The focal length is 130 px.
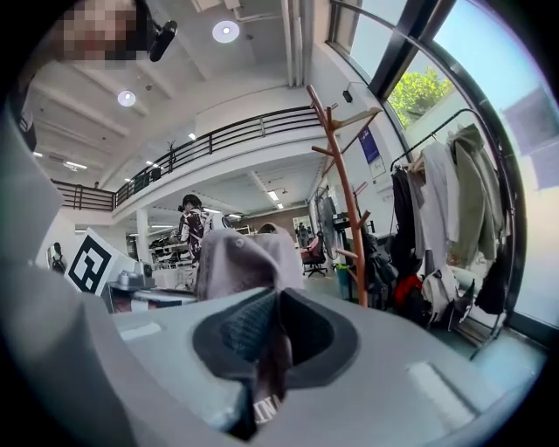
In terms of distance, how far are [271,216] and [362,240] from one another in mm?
5062

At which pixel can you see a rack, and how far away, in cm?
[346, 187], 43.0 cm

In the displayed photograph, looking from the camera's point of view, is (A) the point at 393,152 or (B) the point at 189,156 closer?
(A) the point at 393,152

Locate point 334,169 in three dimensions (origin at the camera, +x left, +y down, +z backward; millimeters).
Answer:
(-1263, -1282, -2839)

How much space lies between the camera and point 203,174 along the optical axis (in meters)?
2.426

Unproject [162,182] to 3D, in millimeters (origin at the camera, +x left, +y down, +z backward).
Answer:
(2900, -1018, -2504)

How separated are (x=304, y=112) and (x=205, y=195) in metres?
3.616

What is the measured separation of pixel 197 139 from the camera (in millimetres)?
2694

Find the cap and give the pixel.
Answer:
[245, 262]

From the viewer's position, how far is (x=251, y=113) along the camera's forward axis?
2.640 m

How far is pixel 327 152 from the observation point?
0.445 meters

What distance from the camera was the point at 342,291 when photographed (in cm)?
176.0

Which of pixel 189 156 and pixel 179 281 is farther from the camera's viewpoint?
pixel 189 156

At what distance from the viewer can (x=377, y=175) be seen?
1.404 m

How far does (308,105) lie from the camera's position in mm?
2493

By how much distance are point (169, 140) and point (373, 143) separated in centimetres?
558.0

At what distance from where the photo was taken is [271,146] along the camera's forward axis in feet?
7.402

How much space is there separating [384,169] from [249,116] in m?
3.125

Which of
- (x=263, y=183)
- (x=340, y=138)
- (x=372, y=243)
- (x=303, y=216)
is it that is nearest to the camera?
(x=372, y=243)
